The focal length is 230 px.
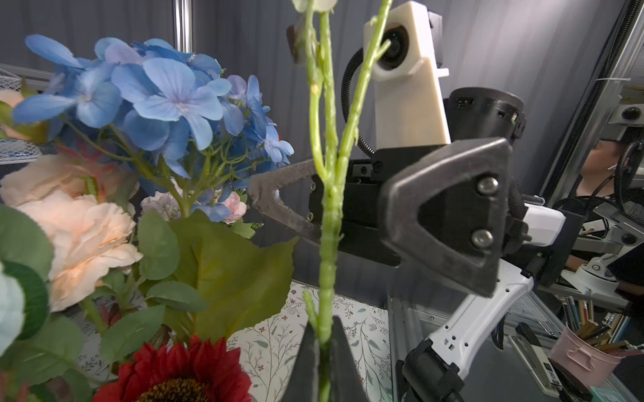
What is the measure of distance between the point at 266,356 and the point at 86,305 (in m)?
0.423

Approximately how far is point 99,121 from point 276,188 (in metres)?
0.091

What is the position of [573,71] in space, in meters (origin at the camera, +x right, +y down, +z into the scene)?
(0.542, -0.263, 0.485)

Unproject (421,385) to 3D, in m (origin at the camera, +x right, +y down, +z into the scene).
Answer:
(0.163, 0.285, 0.371)

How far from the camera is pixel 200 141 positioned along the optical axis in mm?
130

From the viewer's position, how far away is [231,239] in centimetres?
16.1

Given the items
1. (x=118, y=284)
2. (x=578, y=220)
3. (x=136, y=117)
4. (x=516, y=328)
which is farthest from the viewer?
(x=516, y=328)

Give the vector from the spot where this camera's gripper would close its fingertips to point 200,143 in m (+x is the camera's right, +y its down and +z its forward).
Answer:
(-0.069, -0.082, 0.035)

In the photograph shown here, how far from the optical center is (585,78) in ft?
1.588

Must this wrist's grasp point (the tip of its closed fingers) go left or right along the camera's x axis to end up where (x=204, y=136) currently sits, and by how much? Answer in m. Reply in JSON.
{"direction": "left", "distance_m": 0.068}

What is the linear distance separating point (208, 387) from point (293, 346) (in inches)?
16.12

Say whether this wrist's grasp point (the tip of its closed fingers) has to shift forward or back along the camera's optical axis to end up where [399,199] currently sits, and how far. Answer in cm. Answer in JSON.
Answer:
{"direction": "back", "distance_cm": 2.1}

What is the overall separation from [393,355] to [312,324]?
1.827 ft

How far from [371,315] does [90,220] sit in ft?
2.109

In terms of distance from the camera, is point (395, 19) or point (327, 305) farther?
point (395, 19)

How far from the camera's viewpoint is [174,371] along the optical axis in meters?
0.154

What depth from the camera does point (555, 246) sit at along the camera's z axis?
0.354 meters

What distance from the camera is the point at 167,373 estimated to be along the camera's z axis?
152 millimetres

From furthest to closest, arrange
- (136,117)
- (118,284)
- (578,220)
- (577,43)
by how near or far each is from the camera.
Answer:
(577,43) > (578,220) > (118,284) > (136,117)

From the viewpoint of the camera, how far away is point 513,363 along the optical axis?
56.6cm

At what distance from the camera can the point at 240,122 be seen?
16.8 cm

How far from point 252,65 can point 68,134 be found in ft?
1.881

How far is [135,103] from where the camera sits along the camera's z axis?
0.112 metres

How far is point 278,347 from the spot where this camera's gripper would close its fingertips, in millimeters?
493

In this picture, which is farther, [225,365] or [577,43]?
[577,43]

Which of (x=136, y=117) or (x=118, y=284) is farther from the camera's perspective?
(x=118, y=284)

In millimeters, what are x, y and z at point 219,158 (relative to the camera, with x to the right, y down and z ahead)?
(-85, -33, 187)
